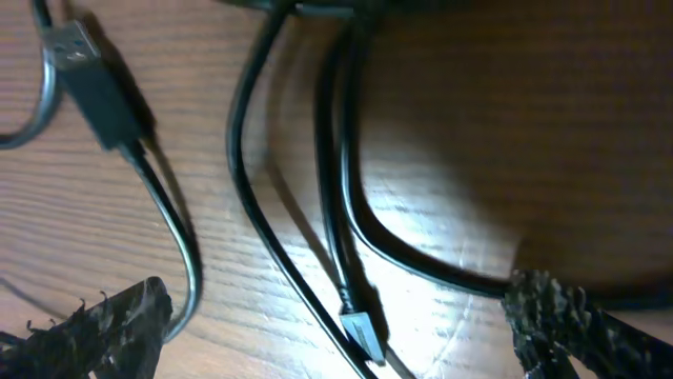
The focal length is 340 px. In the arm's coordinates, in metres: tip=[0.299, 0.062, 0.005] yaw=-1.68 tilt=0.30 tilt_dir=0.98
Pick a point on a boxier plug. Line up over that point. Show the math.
Boxier plug: at (97, 78)
Spot straight below the gripper: (346, 282)
Gap right in the image ≈ -0.081 m
Gap up in the image ≈ 0.063 m
Image right, in the arm's axes = (cos(yaw), sin(yaw)) = (cos(-1.68), sin(-1.68)) = (-0.109, -0.994)
Image up, in the arm's axes = (-sin(yaw), cos(yaw)) = (0.994, -0.109)
Move = gap right × image right + gap up × image up = -0.081 × (-0.109, -0.994) + 0.063 × (0.994, -0.109) = (0.071, 0.074) m
Target = tip + move = (0.299, 0.062) + (0.071, 0.074) = (0.370, 0.136) m
Length of the move = √(0.071² + 0.074²) = 0.103 m
Lined up before moving (within 0.02 m)? 0.103 ≥ 0.02, so no
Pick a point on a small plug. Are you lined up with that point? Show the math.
Small plug: at (361, 332)
Spot straight below the gripper: (346, 282)
Gap right in the image ≈ 0.006 m
Gap up in the image ≈ -0.017 m
Image right, in the arm's axes = (cos(yaw), sin(yaw)) = (cos(-1.68), sin(-1.68)) = (-0.109, -0.994)
Image up, in the arm's axes = (-sin(yaw), cos(yaw)) = (0.994, -0.109)
Move = gap right × image right + gap up × image up = 0.006 × (-0.109, -0.994) + (-0.017) × (0.994, -0.109) = (-0.018, -0.004) m
Target = tip + move = (0.299, 0.062) + (-0.018, -0.004) = (0.281, 0.058) m
Length of the move = √((-0.018)² + (-0.004)²) = 0.018 m
Lined up (within 0.02 m)? 0.018 < 0.02, so yes
